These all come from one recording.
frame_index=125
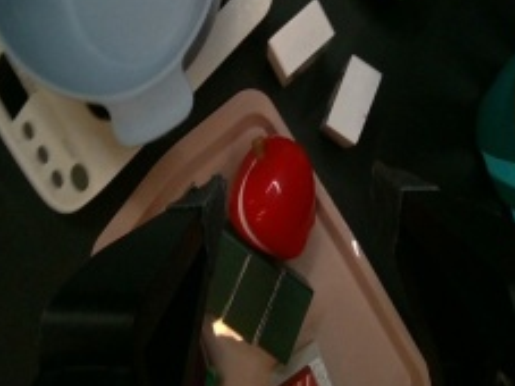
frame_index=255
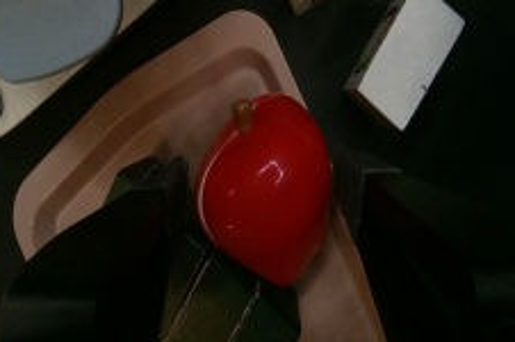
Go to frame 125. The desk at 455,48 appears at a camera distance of 247 millimeters.
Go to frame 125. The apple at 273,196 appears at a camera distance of 199 millimeters.
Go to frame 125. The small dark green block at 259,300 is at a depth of 206 millimeters.
